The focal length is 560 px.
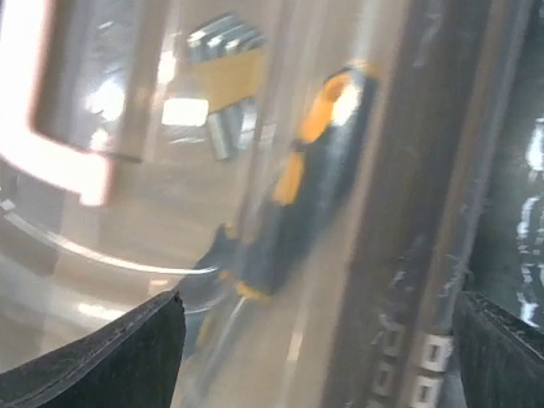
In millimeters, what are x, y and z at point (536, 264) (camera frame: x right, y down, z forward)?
(162, 37, 328)

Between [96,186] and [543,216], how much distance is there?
0.840 ft

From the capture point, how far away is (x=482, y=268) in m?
0.342

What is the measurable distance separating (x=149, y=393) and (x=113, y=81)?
4.74 inches

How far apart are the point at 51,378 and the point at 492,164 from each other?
30.8cm

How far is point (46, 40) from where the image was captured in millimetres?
209

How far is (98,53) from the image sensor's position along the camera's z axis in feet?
0.672

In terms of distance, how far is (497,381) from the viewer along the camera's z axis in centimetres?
10.6

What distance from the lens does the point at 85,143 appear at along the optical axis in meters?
0.208

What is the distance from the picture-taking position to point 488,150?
1.117ft

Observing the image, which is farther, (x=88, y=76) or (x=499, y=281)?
(x=499, y=281)

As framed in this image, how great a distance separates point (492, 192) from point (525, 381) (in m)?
0.268

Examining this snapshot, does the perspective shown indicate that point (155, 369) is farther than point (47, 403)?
Yes

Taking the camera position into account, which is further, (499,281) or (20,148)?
(499,281)

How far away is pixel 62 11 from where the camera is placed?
20.6 cm

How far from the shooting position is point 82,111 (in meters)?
0.208

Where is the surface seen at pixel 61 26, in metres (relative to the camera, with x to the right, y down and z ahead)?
(-0.073, -0.062, 0.207)
